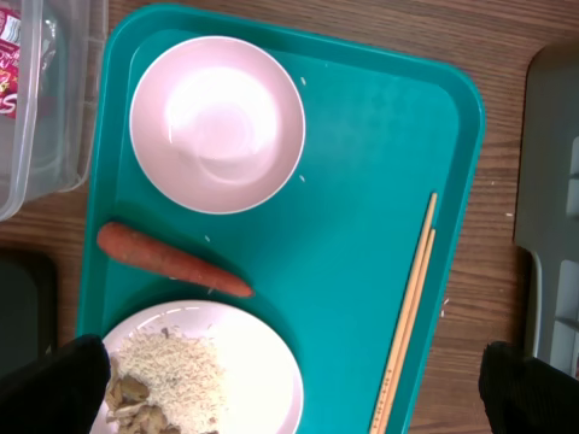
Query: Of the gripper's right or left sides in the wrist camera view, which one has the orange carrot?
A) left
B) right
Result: A
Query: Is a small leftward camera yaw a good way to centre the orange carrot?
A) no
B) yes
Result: B
